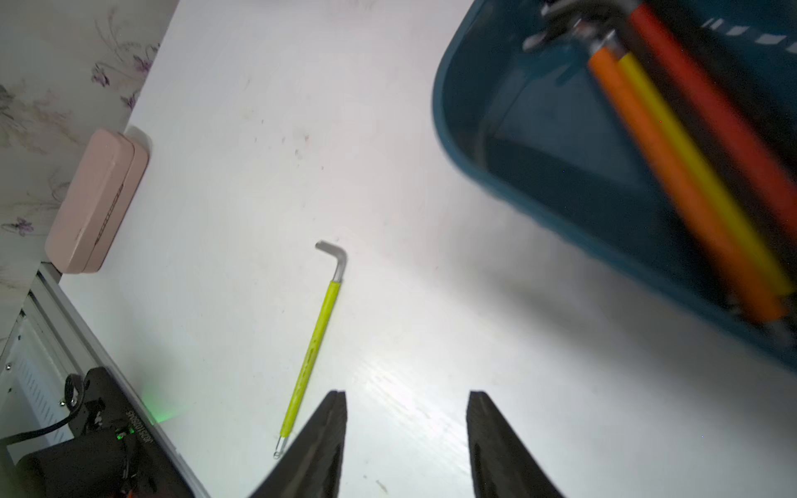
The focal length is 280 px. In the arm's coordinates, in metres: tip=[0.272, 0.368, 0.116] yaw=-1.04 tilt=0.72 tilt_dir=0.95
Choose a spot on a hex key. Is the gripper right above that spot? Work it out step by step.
Hex key: pixel (312, 349)
Where the gripper would land: (450, 356)
Offset right in the image: about -0.109 m
Offset up in the image: about -0.001 m
Image right, in the arm's axes = (cos(yaw), sin(yaw)) = (cos(-1.04), sin(-1.04)) = (0.506, -0.862)
Image up, in the arm's axes = (-sin(yaw), cos(yaw)) = (0.862, 0.506)
Move = offset right * image right + offset up * image up = -0.109 * (0.506, -0.862) + (-0.001) * (0.862, 0.506) = (-0.056, 0.093) m
Goal = tip + move = (0.272, 0.368) + (-0.056, 0.093) = (0.216, 0.461) m
Length of the move = sqrt((-0.056)^2 + 0.093^2) = 0.109 m
Lined up (within 0.02 m)? 0.109 >= 0.02, so no
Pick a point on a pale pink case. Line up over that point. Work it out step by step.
Pale pink case: pixel (92, 202)
Where the gripper would land: (450, 356)
Offset right in the image: about -0.399 m
Offset up in the image: about 0.134 m
Image right, in the arm's axes = (cos(yaw), sin(yaw)) = (cos(-1.04), sin(-1.04)) = (0.506, -0.862)
Image up, in the arm's axes = (-sin(yaw), cos(yaw)) = (0.862, 0.506)
Move = offset right * image right + offset up * image up = -0.399 * (0.506, -0.862) + 0.134 * (0.862, 0.506) = (-0.086, 0.412) m
Goal = tip + move = (0.272, 0.368) + (-0.086, 0.412) = (0.186, 0.780) m
Length of the move = sqrt((-0.086)^2 + 0.412^2) = 0.421 m
Lined up before moving (within 0.02 m)? 0.421 >= 0.02, so no
